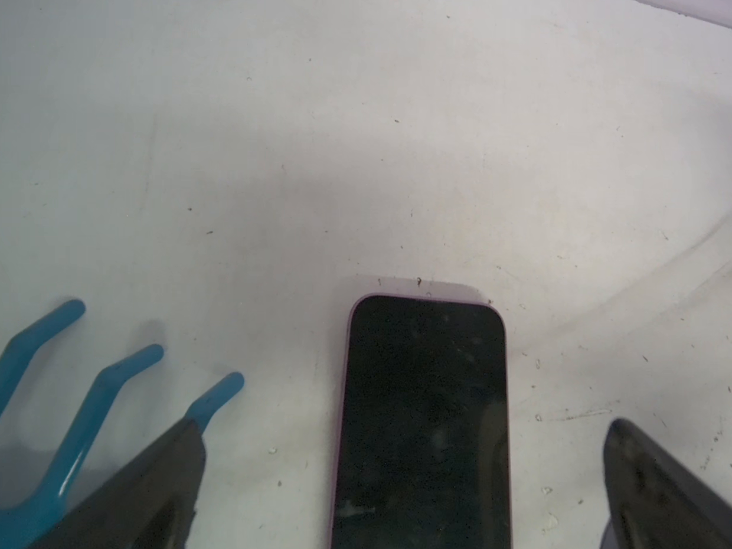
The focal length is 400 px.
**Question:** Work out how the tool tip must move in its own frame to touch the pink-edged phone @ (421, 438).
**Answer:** Right 0.5 cm, down 5.9 cm, forward 4.3 cm

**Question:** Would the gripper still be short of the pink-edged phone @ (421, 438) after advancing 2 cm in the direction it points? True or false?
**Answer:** True

